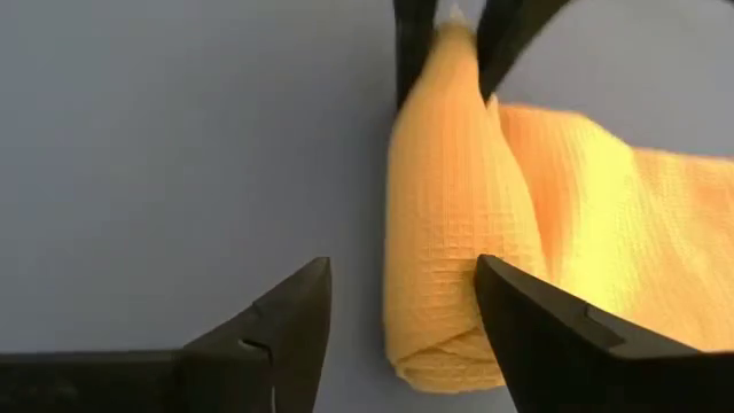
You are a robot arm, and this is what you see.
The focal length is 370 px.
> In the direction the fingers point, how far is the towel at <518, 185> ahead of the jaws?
approximately 2.6 cm
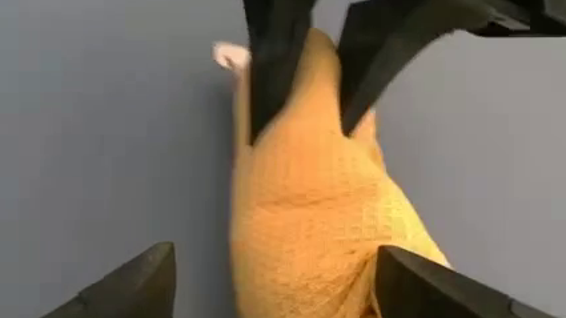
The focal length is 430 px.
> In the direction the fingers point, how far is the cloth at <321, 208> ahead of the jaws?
approximately 2.2 cm
